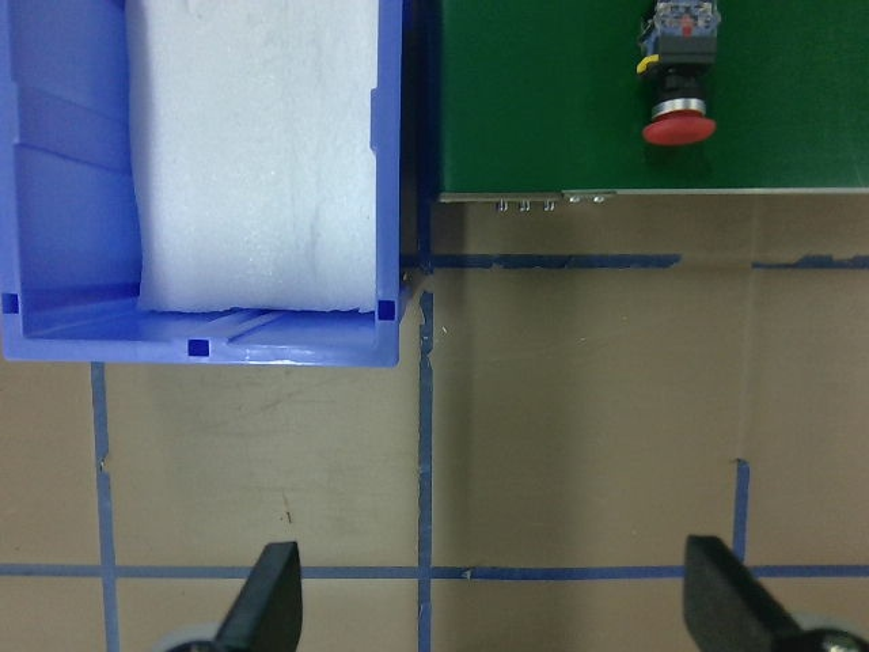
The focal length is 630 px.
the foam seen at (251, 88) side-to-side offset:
5.3 in to the left
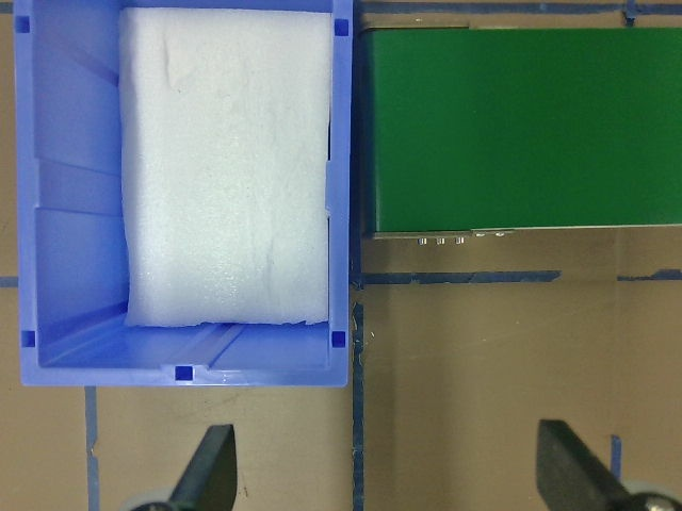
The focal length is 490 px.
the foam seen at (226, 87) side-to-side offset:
4.3 in to the left
